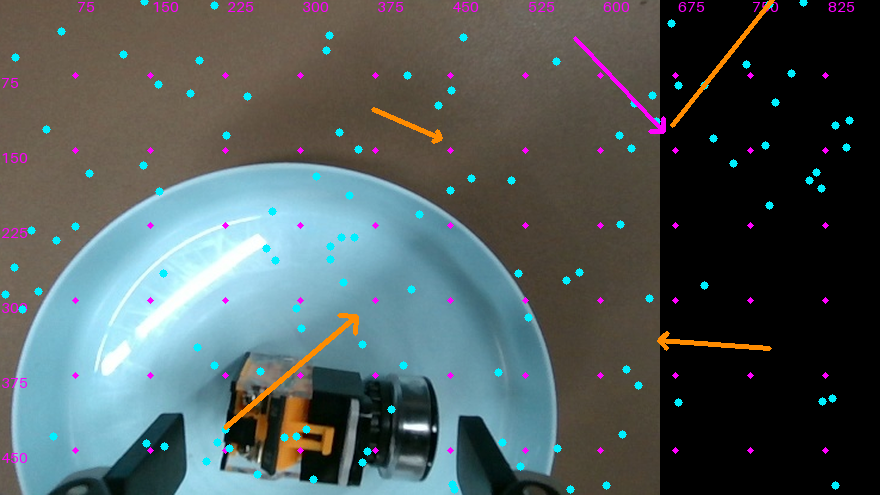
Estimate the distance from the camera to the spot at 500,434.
Depth: 167 mm.

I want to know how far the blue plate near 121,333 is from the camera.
About 164 mm from the camera.

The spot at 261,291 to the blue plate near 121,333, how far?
Around 51 mm, point to point.

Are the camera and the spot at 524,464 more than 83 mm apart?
yes

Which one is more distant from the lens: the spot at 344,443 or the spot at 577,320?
The spot at 577,320, it's more distant.

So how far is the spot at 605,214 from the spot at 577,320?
Roughly 42 mm.

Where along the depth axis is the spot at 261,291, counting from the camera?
164 mm.

